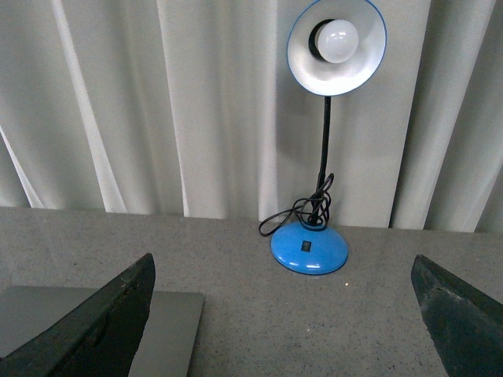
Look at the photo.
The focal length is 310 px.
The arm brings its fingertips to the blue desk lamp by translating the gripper 9.1 cm to the right, 3.4 cm up and 33.1 cm forward.
